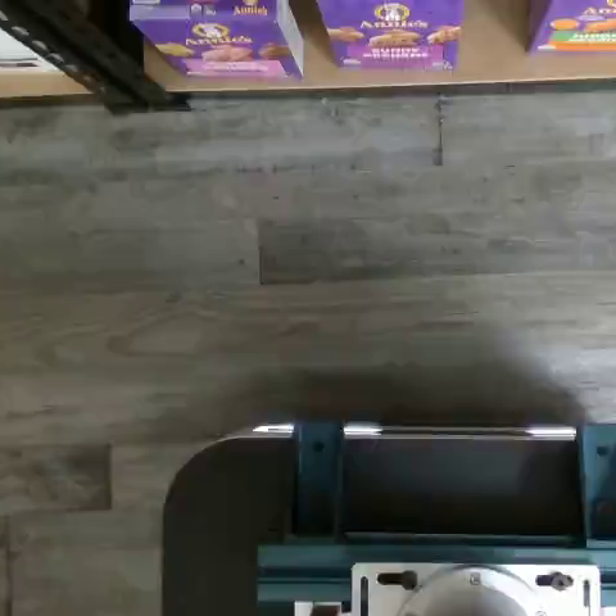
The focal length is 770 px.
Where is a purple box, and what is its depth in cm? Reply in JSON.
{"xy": [218, 37], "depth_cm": 77.4}
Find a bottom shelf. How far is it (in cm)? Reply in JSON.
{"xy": [493, 58], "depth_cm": 91.8}
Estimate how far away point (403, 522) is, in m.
0.655
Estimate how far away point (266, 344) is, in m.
0.992
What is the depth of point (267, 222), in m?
0.993
